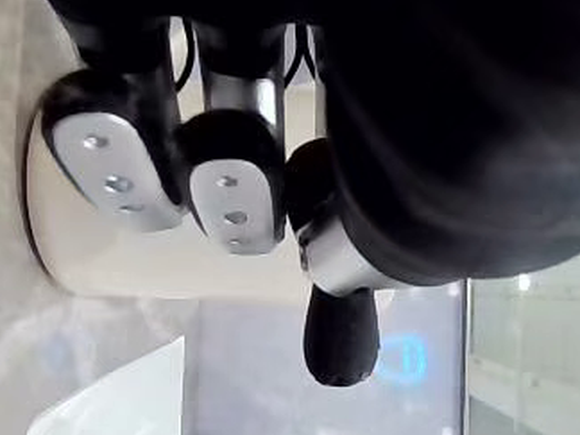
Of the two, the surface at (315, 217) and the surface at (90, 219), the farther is the surface at (90, 219).
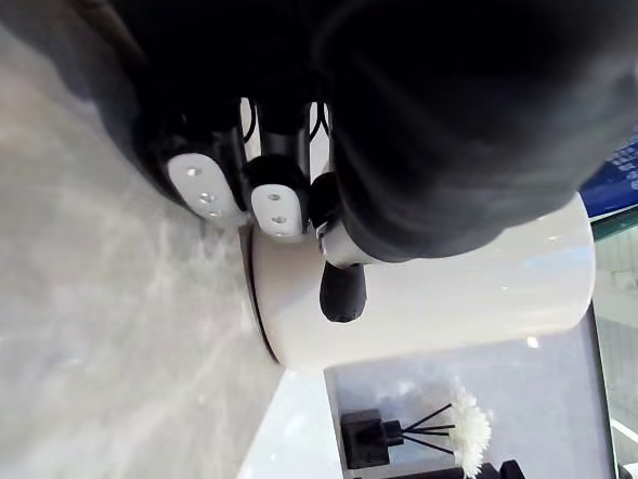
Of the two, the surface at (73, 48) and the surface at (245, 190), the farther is the surface at (245, 190).
